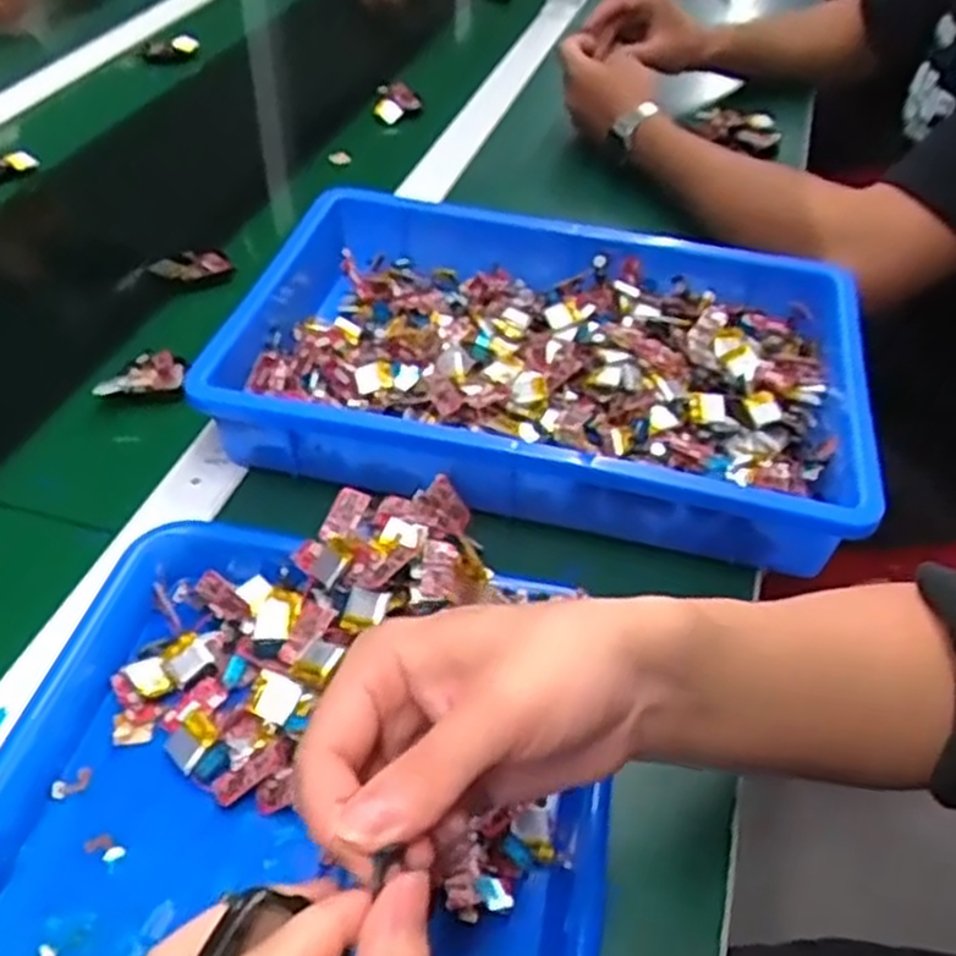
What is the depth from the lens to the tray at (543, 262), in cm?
58.2
